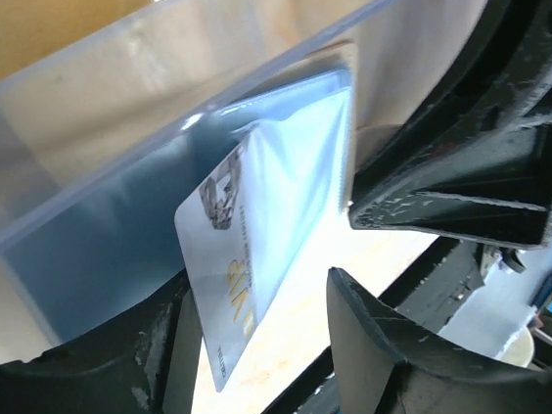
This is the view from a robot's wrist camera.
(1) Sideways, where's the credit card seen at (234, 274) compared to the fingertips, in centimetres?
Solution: Around 1.1 centimetres to the left.
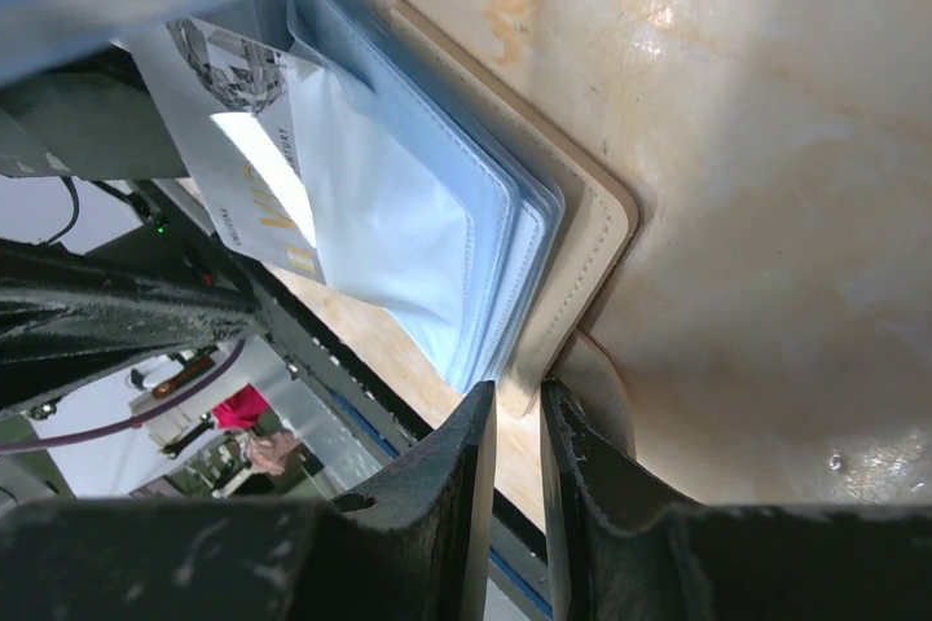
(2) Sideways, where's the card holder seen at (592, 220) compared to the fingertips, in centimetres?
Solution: Around 1.4 centimetres to the right.
